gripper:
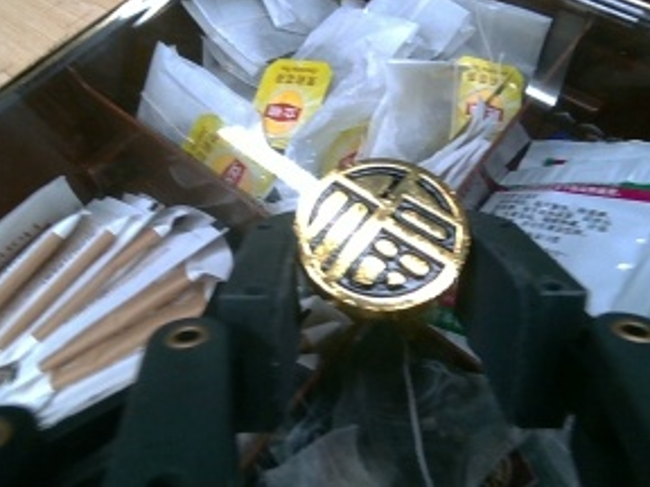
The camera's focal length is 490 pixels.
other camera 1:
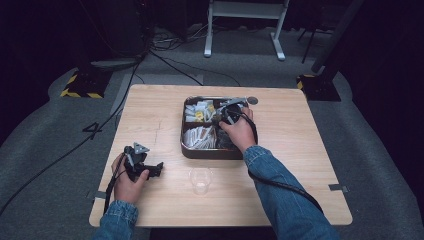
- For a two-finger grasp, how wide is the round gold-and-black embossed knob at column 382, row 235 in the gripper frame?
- 3.2 cm.
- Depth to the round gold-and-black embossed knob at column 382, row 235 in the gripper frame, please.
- 9.1 cm.
